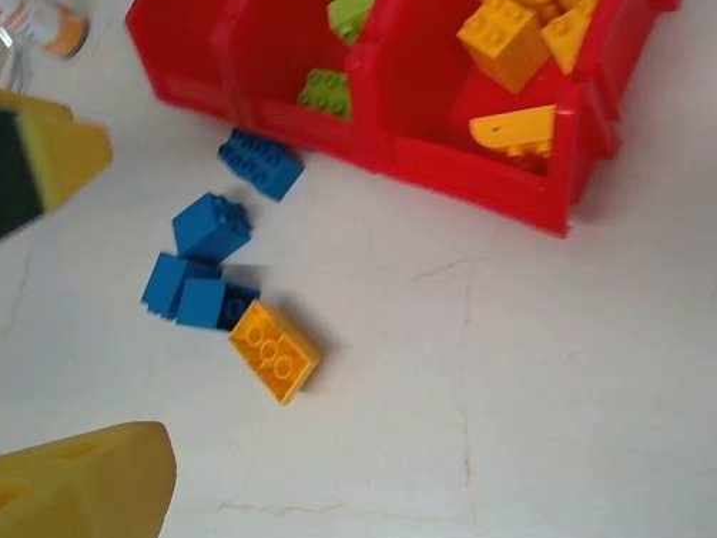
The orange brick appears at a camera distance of 13.6 inches.
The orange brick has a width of 1.5 inches.
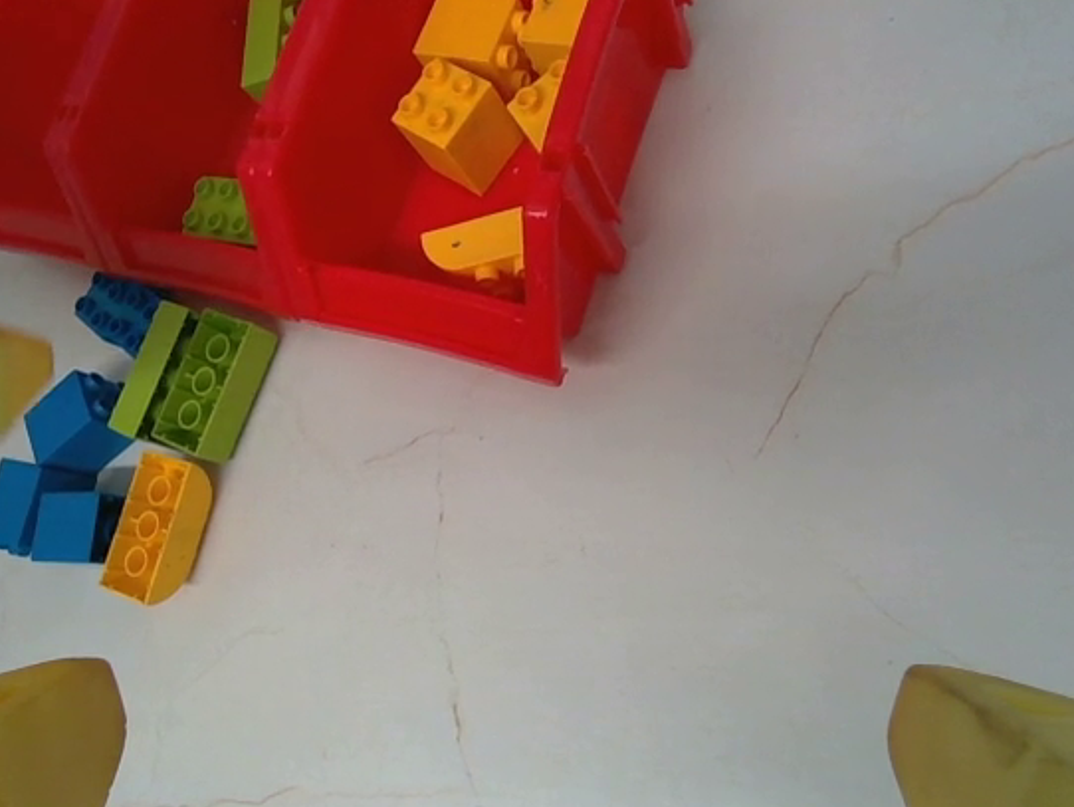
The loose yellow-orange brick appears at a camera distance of 13.5 inches.
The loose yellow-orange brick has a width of 1.5 inches.
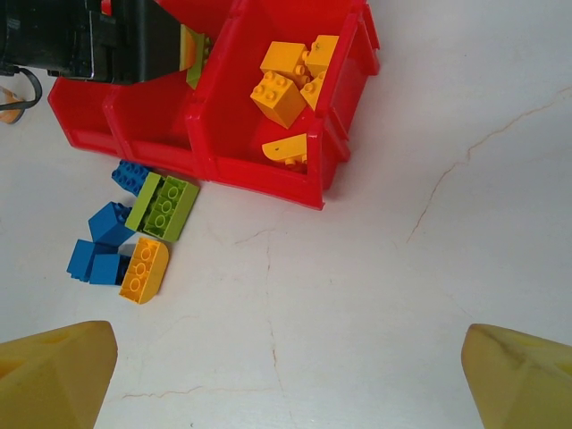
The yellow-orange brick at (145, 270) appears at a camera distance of 13.8 inches.
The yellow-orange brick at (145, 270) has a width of 1.5 inches.
